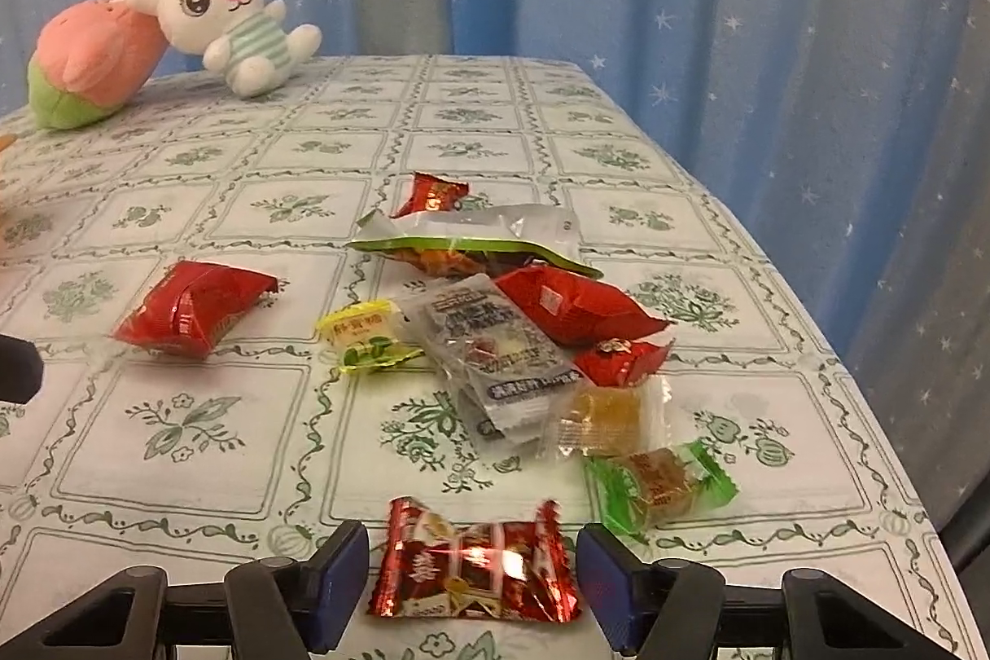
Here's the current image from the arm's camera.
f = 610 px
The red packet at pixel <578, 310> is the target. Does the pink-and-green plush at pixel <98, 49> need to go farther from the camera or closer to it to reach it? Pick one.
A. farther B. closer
B. closer
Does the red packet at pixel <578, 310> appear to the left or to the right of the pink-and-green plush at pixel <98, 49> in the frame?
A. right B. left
A. right
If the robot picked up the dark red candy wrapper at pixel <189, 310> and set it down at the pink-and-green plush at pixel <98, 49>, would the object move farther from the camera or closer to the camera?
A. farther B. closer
A. farther
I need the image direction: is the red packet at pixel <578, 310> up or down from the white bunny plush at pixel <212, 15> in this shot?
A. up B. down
B. down
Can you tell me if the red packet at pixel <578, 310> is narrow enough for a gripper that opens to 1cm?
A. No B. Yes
A. No
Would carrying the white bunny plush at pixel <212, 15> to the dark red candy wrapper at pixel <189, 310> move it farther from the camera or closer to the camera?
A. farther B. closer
B. closer
